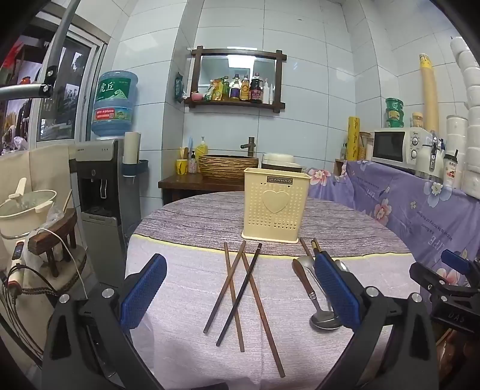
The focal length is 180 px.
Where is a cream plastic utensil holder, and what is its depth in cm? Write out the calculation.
Pixel: (275, 195)
Endpoints: (244, 203), (304, 208)
Span in the image = √((304 - 244)² + (208 - 203)²) = 60 px
Actual span ≈ 13.0 cm
Depth = focal length × actual span / span in the image = 180 × 13.0 / 60 = 39.0 cm
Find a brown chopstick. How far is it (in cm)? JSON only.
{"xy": [225, 245], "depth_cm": 37.9}
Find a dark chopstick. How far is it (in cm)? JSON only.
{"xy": [257, 252], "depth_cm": 34.2}
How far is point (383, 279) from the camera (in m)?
0.250
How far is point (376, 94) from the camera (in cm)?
95.5
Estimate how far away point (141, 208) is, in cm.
110.2
